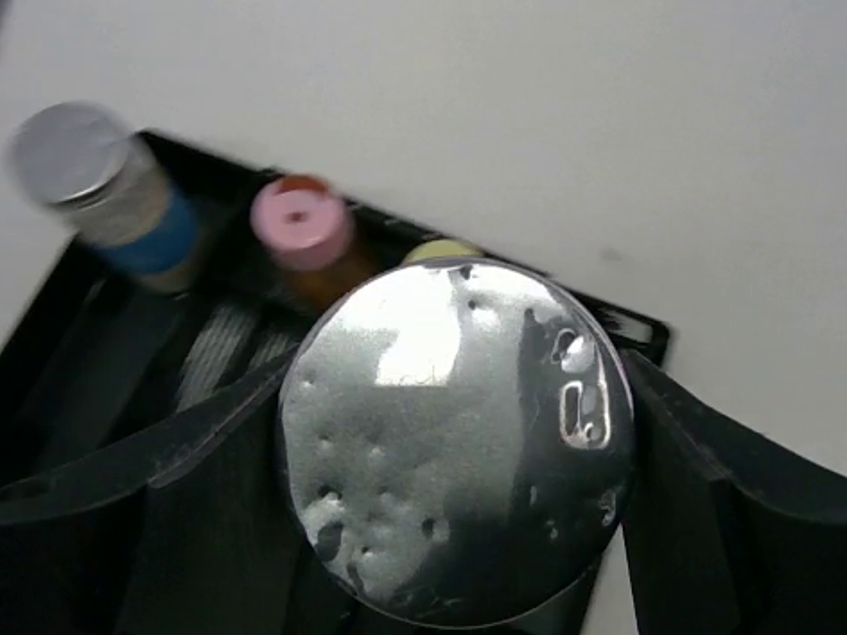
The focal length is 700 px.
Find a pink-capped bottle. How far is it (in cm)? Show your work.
Pixel: (298, 217)
Opposite edges: (276, 259), (350, 213)
Span in the image = sqrt((350 - 276)^2 + (259 - 213)^2) = 87 px
Physical span ≈ 5.2 cm
Distance from the camera = focal length * physical span / span in the image = 700 * 5.2 / 87 = 41.8 cm
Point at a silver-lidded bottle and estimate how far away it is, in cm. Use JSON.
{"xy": [79, 162], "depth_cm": 35.5}
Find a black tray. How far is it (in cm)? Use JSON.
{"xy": [103, 356], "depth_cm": 46.9}
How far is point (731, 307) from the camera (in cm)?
50.5
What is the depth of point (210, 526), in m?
0.091
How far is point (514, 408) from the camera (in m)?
0.110
